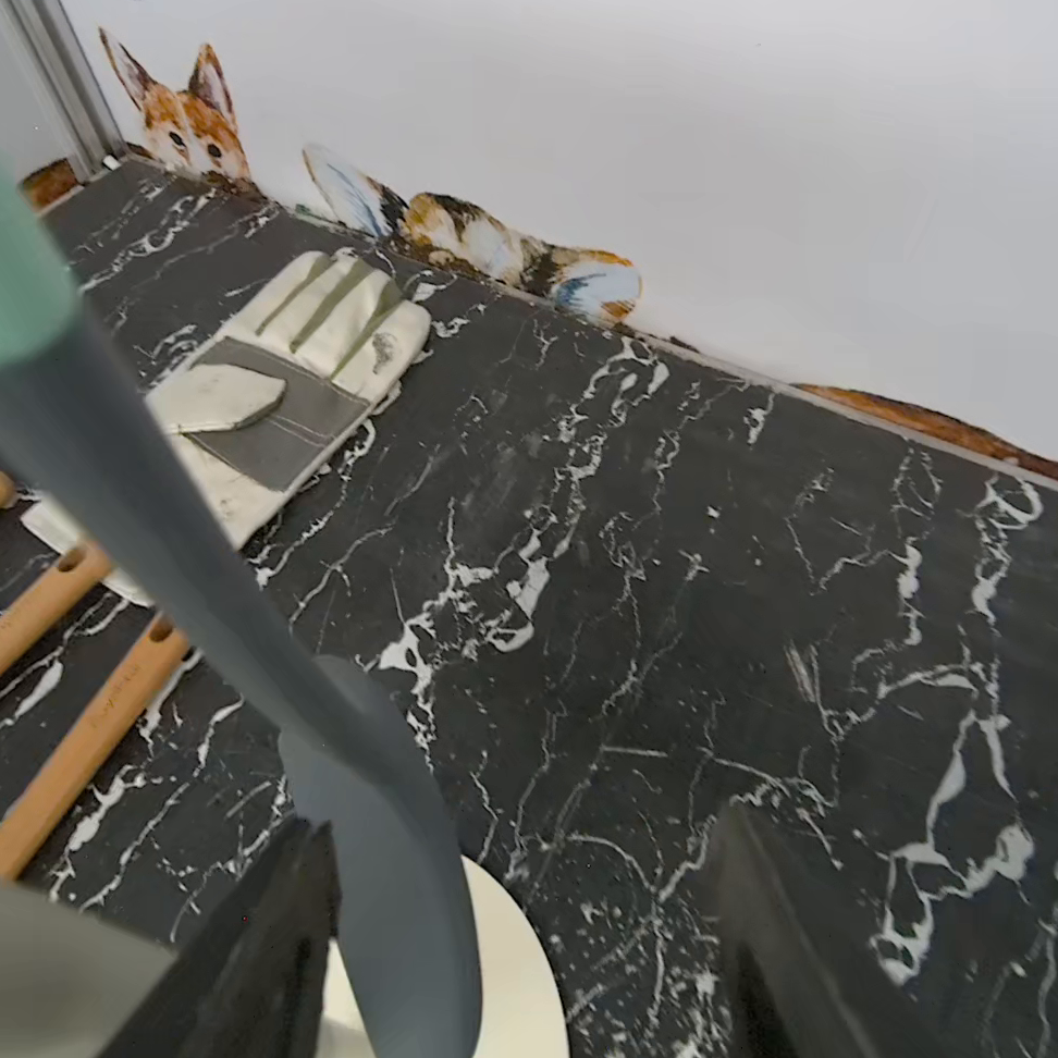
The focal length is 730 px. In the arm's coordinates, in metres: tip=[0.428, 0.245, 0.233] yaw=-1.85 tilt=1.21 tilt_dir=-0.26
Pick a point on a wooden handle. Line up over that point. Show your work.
Wooden handle: pixel (152, 661)
Where the gripper would land: (557, 1045)
Gap right in the image ≈ -0.180 m
Gap up in the image ≈ 0.126 m
Image right, in the arm's axes = (cos(yaw), sin(yaw)) = (cos(-1.85), sin(-1.85)) = (-0.276, -0.961)
Image up, in the arm's axes = (-sin(yaw), cos(yaw)) = (0.961, -0.276)
Move = gap right · image right + gap up · image up = -0.180 · (-0.276, -0.961) + 0.126 · (0.961, -0.276) = (0.171, 0.138) m
Target = tip + move = (0.428, 0.245) + (0.171, 0.138) = (0.599, 0.383) m
Distance to move = √(0.171² + 0.138²) = 0.220 m
Already lined up (within 0.02 m)? 0.220 ≥ 0.02, so no
